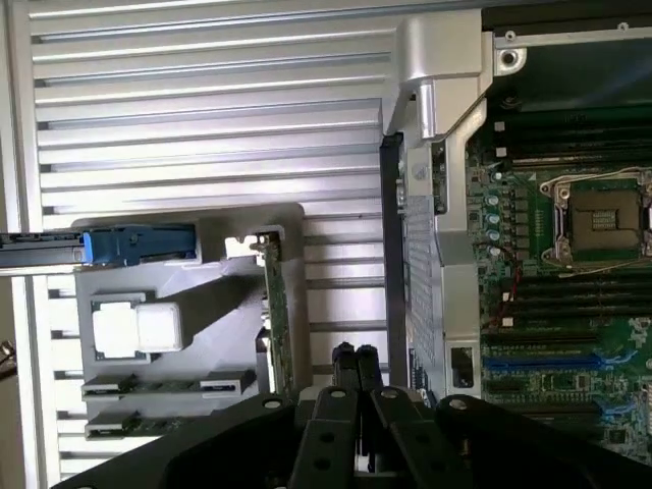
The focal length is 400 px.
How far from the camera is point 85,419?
385 millimetres

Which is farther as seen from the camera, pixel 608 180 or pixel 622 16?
pixel 608 180

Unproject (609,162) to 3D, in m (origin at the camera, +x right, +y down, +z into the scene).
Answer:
(0.232, -0.071, 0.323)

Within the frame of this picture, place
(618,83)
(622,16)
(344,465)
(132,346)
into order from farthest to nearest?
(132,346)
(618,83)
(622,16)
(344,465)

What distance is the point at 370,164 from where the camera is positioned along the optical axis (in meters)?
0.352

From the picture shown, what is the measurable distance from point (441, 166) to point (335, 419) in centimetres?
15.1

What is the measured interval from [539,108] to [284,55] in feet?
0.722

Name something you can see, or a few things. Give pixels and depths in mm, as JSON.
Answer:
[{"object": "ram", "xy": [169, 387], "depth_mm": 354}]

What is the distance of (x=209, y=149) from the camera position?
365 mm

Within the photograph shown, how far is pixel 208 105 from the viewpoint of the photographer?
0.364 metres

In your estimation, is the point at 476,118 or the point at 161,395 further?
the point at 161,395

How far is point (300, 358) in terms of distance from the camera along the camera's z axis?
358mm

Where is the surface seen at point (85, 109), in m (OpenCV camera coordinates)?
(-0.226, -0.132, 0.374)

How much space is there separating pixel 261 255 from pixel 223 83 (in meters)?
0.180

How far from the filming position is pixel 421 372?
0.344 metres

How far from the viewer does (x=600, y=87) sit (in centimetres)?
28.2

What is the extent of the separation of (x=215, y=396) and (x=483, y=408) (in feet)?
0.959

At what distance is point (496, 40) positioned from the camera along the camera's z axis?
7.29 inches
